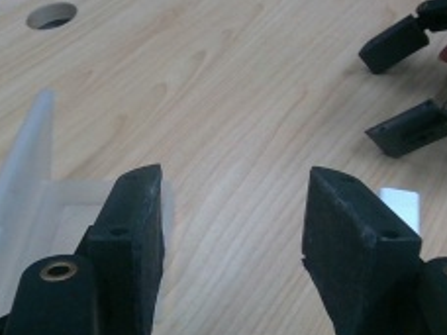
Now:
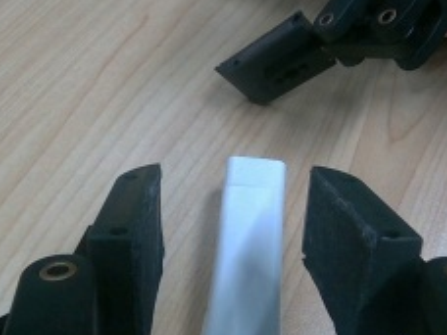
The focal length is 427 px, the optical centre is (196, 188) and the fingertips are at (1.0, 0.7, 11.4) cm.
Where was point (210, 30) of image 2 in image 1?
[353, 103]
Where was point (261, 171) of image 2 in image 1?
[403, 198]
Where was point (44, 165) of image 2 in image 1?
[246, 186]
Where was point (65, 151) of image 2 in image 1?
[259, 179]
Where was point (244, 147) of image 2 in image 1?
[382, 185]
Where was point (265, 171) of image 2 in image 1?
[406, 198]
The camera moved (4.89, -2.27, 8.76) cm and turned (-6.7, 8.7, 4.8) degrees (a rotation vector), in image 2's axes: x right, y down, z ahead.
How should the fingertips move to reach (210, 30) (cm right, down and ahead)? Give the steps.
Match in image 1: (353, 103)
Lens distortion: small
Without the rotation = (353, 103) rotated by (6.7, -8.7, -4.8) degrees = (277, 44)
Parallax in x = 277 - 210 = 67 px
Pixels from centre = 277 - 196 = 81 px
Depth = (focal length * move right - pixels from centre * move ahead) / parallax = (427 * 4.89 - 81 * 8.76) / 67 = (2088.03 - 709.56) / 67 = 1378.47 / 67 = 20.6 cm
Right of the camera = (x - centre x) * depth / focal length = (210 - 196) * 20.6 / 427 = 0.7 cm
Down from the camera = (y - centre y) * depth / focal length = (30 - 188) * 20.6 / 427 = -7.6 cm
From the fingertips = (right, down, depth) - fingertips = (0.7, -7.6, 20.6) - (1.0, 0.7, 11.4) = (-0.3, -8.3, 9.2) cm
If I closed now, would that point be between the fingertips? no
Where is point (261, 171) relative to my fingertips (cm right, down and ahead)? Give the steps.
Match in image 1: (403, 198)
Lens distortion: small
Without the rotation = (403, 198) rotated by (6.7, -8.7, -4.8) degrees = (327, 135)
Parallax in x = 327 - 261 = 66 px
Pixels from centre = 327 - 196 = 131 px
Depth = (focal length * move right - pixels from centre * move ahead) / parallax = (427 * 4.89 - 131 * 8.76) / 66 = (2088.03 - 1147.56) / 66 = 940.47 / 66 = 14.2 cm
Right of the camera = (x - centre x) * depth / focal length = (261 - 196) * 14.2 / 427 = 2.2 cm
Down from the camera = (y - centre y) * depth / focal length = (171 - 188) * 14.2 / 427 = -0.6 cm
From the fingertips = (right, down, depth) - fingertips = (2.2, -0.6, 14.2) - (1.0, 0.7, 11.4) = (1.2, -1.3, 2.8) cm
If I closed now, would that point be between the fingertips? no
